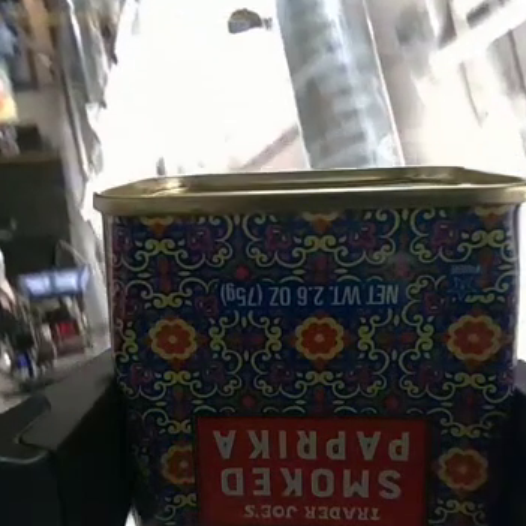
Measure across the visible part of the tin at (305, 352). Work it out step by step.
Physical size ≈ 6.1 cm
Opposite edges: (114, 352), (513, 352)
Size in the image = 513 - 114 = 399 px
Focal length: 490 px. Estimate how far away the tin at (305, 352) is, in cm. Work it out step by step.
Depth = focal length * physical size / size in the image = 490 * 6.1 / 399 = 7.5 cm
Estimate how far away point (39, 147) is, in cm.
425.9
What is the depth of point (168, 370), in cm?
7.6
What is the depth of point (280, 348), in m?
0.073
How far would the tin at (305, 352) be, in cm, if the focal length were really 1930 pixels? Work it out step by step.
Depth = focal length * physical size / size in the image = 1930 * 6.1 / 399 = 29.5 cm
